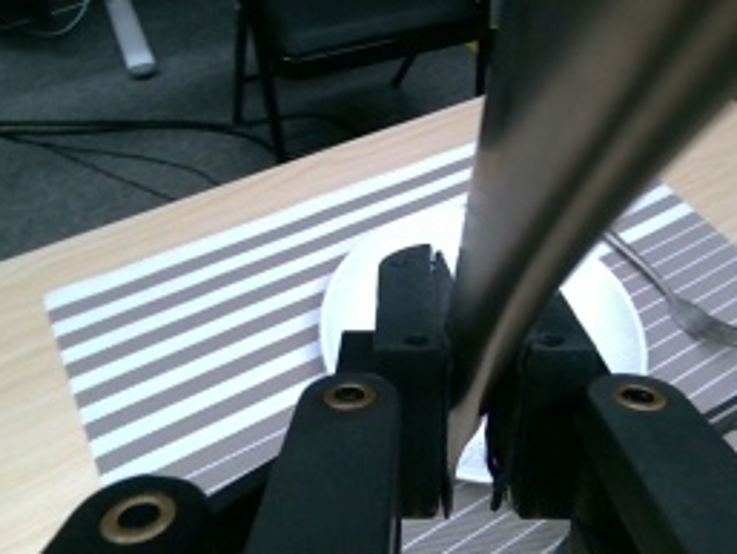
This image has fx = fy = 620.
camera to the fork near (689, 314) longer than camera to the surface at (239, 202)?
No.
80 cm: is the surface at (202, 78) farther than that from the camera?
Yes.
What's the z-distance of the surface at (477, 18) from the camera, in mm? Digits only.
1081
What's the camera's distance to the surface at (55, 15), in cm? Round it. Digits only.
182
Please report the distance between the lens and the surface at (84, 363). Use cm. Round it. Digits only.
39
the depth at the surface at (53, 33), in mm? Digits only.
1760
